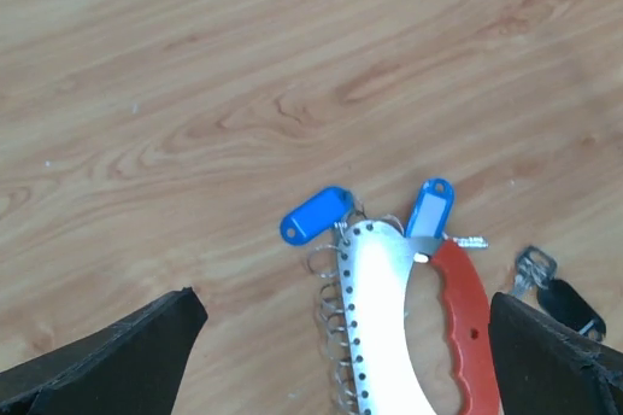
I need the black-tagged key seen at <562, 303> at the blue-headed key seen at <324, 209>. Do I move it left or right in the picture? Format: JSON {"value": "left"}
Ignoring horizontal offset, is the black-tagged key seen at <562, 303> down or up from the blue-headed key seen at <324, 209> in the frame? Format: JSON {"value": "down"}
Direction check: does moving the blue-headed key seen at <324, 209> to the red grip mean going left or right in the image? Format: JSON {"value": "right"}
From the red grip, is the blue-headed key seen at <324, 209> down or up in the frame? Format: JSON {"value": "up"}
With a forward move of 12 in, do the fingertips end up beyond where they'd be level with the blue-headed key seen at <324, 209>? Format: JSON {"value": true}
